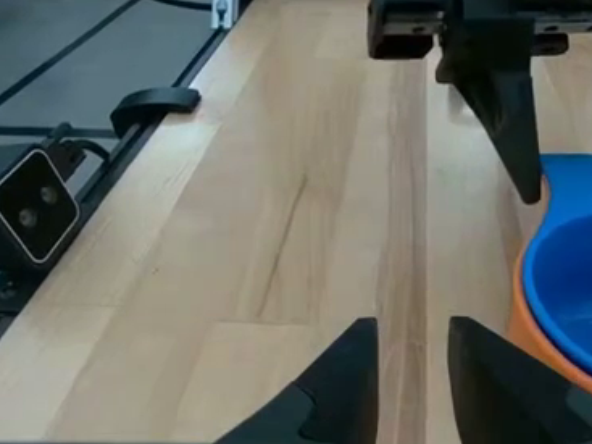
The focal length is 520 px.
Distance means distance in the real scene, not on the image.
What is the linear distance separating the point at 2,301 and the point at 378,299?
0.174 metres

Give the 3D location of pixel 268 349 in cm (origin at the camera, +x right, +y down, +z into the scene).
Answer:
(-1.1, 5.3, 21.6)

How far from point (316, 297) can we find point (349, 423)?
0.174m

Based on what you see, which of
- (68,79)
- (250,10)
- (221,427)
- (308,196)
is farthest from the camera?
(68,79)

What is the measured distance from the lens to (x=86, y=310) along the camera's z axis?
0.247 metres

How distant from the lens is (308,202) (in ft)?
0.953

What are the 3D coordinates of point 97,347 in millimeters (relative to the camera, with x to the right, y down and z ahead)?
(-83, 53, 229)

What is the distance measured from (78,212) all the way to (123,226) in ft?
0.076

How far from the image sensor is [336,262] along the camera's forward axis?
251 millimetres

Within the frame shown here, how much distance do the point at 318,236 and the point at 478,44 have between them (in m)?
0.118

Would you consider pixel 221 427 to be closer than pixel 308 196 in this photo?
Yes

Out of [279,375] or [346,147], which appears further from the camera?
[346,147]

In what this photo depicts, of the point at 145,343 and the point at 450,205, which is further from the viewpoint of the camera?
the point at 450,205

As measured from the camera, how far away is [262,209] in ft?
0.952

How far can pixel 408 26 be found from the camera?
0.223 meters

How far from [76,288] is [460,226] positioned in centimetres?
19.0

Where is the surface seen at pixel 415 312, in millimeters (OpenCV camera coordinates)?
(52, 39, 221)

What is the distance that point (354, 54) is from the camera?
44.1 cm

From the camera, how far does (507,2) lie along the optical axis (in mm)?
199

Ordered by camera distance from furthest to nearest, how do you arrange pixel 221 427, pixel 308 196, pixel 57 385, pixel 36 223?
pixel 308 196 > pixel 36 223 > pixel 57 385 > pixel 221 427

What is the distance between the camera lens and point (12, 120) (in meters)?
2.356

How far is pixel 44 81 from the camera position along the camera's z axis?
264.3cm

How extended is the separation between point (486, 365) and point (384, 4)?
0.167m
